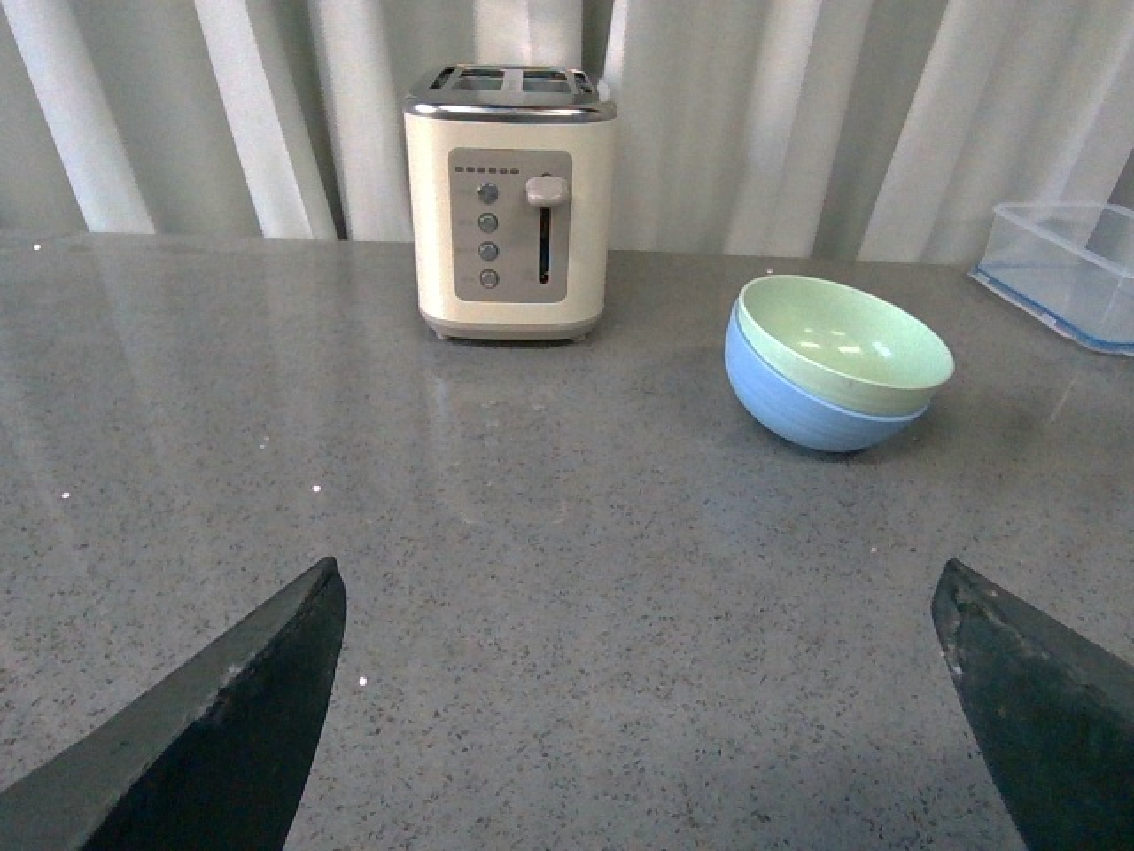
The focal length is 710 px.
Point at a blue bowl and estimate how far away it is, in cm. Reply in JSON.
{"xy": [798, 415], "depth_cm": 42.8}
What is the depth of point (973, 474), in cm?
44.8
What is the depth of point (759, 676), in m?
0.308
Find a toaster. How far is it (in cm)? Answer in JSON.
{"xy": [509, 142], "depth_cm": 48.0}
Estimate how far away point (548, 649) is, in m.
0.318
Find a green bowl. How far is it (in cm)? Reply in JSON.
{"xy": [828, 335], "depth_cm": 51.0}
